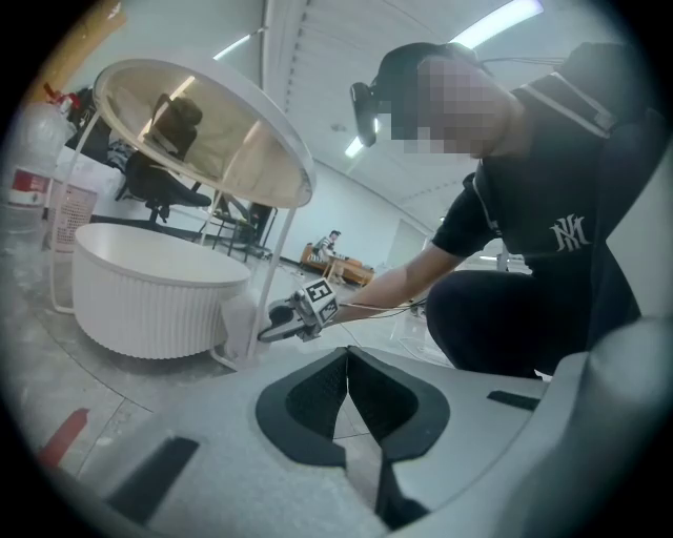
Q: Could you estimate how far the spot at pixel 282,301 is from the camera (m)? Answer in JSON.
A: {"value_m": 0.378}
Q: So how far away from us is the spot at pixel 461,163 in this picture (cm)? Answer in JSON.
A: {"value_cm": 231.0}
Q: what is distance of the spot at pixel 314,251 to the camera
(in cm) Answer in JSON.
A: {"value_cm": 356.2}
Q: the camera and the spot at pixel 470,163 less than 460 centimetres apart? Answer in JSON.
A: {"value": true}
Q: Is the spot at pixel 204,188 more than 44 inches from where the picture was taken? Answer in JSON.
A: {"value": true}
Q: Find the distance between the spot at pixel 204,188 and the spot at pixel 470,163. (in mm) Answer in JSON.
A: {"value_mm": 4687}
